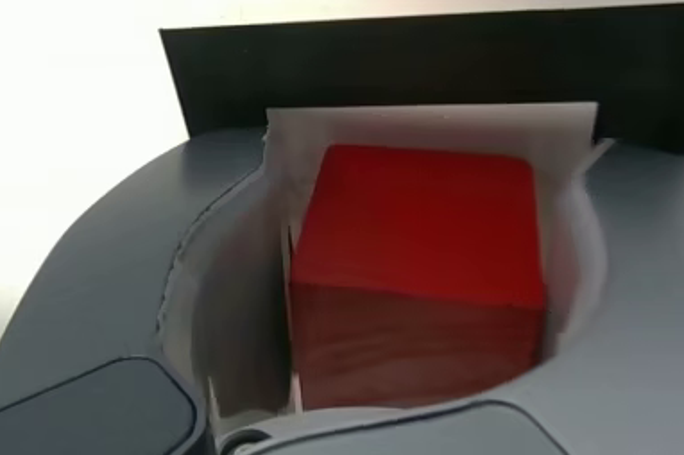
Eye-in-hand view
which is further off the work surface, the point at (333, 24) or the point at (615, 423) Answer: point at (615, 423)
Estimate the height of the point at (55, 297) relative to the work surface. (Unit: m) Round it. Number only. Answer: 0.07
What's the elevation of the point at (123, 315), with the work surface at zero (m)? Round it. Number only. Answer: 0.07
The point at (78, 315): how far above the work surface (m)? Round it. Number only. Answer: 0.07
